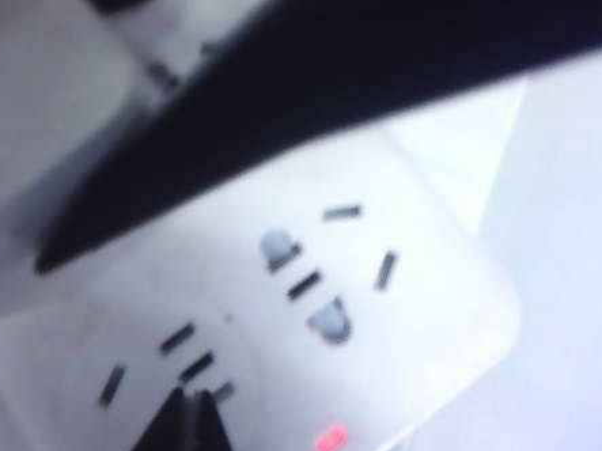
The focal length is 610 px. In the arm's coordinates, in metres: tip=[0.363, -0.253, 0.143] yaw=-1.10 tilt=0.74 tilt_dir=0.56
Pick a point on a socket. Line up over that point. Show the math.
Socket: pixel (375, 288)
Going straight down, the gripper lands at: (226, 364)
Offset right in the picture ~ 0.035 m
Offset up in the picture ~ 0.018 m
Picture right, in the arm's axes = (cos(yaw), sin(yaw)) = (cos(-1.10), sin(-1.10)) = (0.454, -0.891)
Picture up, in the arm's axes = (-sin(yaw), cos(yaw)) = (0.891, 0.454)
Move = offset right * picture right + offset up * picture up = 0.035 * (0.454, -0.891) + 0.018 * (0.891, 0.454) = (0.032, -0.023) m
New position = tip + move = (0.363, -0.253) + (0.032, -0.023) = (0.395, -0.276) m
Length of the move = sqrt(0.032**2 + (-0.023)**2) = 0.039 m
Lined up before the move (within 0.02 m)? 0.039 >= 0.02, so no
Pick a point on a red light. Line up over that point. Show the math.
Red light: pixel (330, 440)
Going straight down, the gripper lands at: (226, 364)
Offset right in the picture ~ 0.024 m
Offset up in the picture ~ -0.016 m
Picture right, in the arm's axes = (cos(yaw), sin(yaw)) = (cos(-1.10), sin(-1.10)) = (0.454, -0.891)
Picture up, in the arm's axes = (-sin(yaw), cos(yaw)) = (0.891, 0.454)
Move = offset right * picture right + offset up * picture up = 0.024 * (0.454, -0.891) + (-0.016) * (0.891, 0.454) = (-0.003, -0.029) m
New position = tip + move = (0.363, -0.253) + (-0.003, -0.029) = (0.360, -0.282) m
Length of the move = sqrt((-0.003)**2 + (-0.029)**2) = 0.029 m
Lined up before the move (within 0.02 m)? 0.029 >= 0.02, so no
